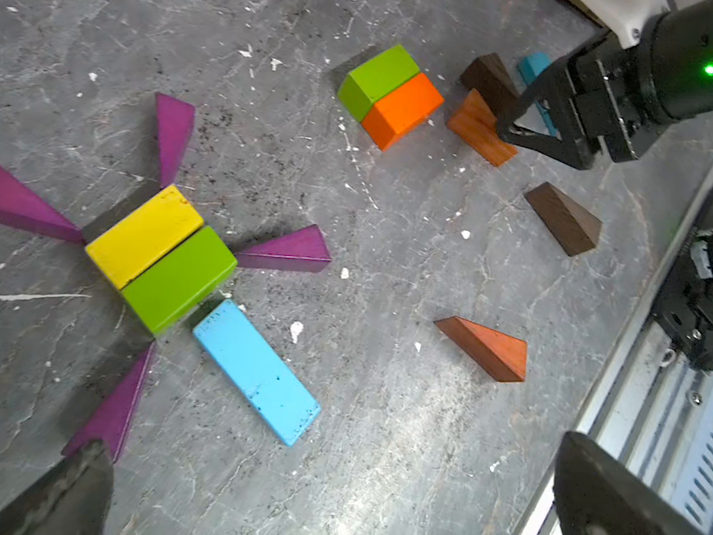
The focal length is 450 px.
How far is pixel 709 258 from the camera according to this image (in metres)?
0.44

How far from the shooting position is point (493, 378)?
34.6 centimetres

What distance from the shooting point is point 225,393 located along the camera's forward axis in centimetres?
27.7

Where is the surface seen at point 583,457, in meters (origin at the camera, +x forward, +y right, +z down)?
(0.087, 0.040, 0.031)

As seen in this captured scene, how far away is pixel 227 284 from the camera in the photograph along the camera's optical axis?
0.29m

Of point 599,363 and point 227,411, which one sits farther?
point 599,363

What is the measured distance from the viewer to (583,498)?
9.0 centimetres

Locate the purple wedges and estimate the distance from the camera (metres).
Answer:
(21, 206), 0.230 metres

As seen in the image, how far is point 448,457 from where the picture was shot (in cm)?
32.1

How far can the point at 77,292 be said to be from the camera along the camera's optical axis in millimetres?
258

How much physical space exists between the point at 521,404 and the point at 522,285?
8.6cm

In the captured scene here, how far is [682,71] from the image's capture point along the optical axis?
0.24m

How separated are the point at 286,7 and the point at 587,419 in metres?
0.39

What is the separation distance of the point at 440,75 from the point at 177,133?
0.812 feet

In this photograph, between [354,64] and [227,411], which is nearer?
[227,411]

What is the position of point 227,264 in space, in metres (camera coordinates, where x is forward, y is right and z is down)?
(0.265, -0.078, -0.003)

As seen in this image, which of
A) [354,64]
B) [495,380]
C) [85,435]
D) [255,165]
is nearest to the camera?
[85,435]

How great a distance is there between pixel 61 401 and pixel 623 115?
349mm
